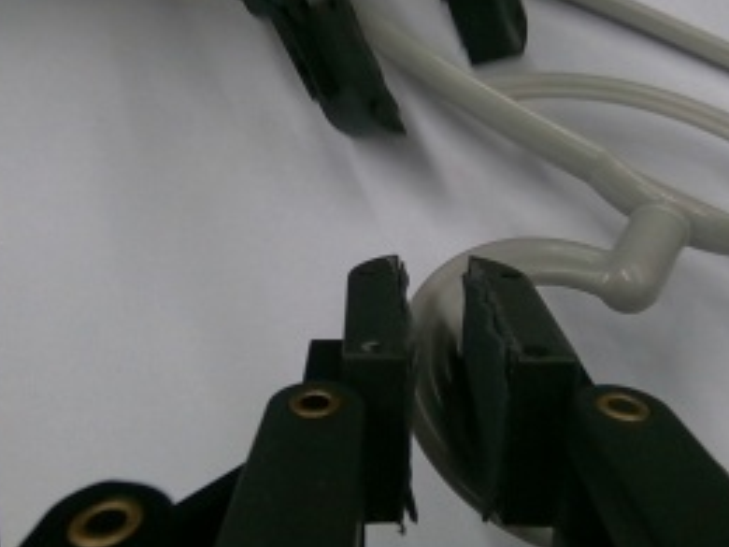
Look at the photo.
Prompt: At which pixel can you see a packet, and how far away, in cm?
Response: I can't answer that: there isn't a packet in the photo.

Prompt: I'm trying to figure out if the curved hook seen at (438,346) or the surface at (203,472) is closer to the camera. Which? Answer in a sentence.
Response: Between the curved hook seen at (438,346) and the surface at (203,472), the one that comes first in depth is the curved hook seen at (438,346).

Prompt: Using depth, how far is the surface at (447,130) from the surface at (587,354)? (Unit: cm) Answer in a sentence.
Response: Going straight from the surface at (447,130) to the surface at (587,354) covers 8.5 centimeters.

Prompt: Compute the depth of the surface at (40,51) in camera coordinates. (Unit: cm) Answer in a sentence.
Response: Relative to the camera, the surface at (40,51) sits at a depth of 23.0 centimeters.

